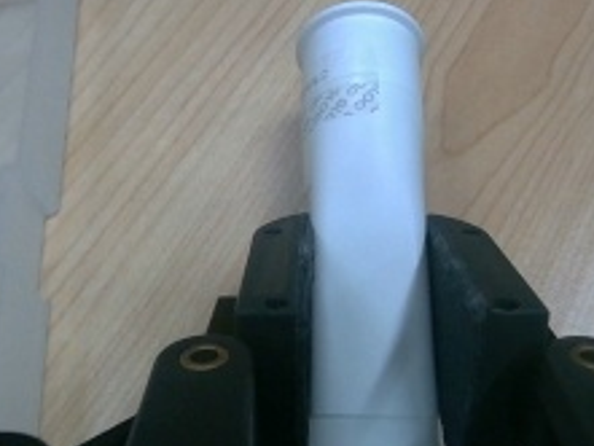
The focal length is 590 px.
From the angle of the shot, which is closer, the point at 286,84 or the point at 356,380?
the point at 356,380

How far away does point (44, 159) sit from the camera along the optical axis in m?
0.14

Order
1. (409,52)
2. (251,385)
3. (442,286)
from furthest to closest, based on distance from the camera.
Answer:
1. (409,52)
2. (442,286)
3. (251,385)

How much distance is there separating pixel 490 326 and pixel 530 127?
0.08m

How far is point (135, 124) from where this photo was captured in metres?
0.15

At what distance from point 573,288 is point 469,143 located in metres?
0.04

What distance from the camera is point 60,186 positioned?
13.9cm

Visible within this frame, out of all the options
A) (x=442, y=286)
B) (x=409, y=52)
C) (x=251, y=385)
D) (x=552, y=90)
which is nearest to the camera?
(x=251, y=385)

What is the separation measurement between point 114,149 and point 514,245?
9.6cm

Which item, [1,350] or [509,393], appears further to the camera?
[1,350]

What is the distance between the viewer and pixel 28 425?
11.3 cm

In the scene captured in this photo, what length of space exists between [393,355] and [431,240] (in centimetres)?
2.1

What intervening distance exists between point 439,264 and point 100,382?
0.07m

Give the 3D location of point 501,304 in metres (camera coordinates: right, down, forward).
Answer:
(0.027, 0.011, 0.075)

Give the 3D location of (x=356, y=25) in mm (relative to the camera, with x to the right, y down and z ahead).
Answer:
(11, -37, 109)

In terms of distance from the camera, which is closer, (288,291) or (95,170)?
(288,291)

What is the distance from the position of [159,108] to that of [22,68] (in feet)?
0.14

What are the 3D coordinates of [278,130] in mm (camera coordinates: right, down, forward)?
(-4, -22, 142)

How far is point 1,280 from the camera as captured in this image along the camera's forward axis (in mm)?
129

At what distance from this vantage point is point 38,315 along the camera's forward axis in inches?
4.88

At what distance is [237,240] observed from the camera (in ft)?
0.42

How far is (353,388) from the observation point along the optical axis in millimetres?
86

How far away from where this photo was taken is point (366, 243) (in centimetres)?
9.4
